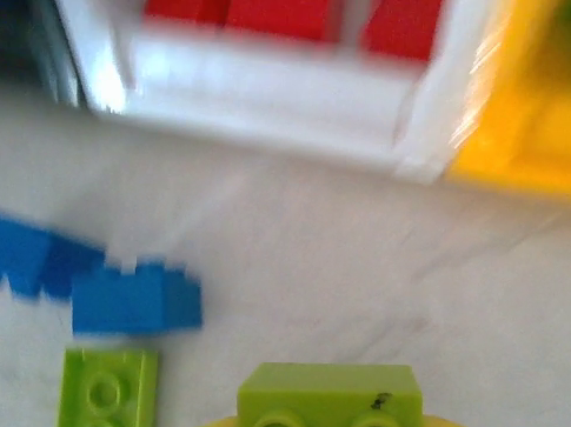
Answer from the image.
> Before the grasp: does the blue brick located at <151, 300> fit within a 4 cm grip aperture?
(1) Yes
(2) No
(1)
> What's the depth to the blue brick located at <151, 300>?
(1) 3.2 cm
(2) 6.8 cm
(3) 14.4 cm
(3)
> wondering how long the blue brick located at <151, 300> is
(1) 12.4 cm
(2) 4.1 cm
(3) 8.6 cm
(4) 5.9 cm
(2)
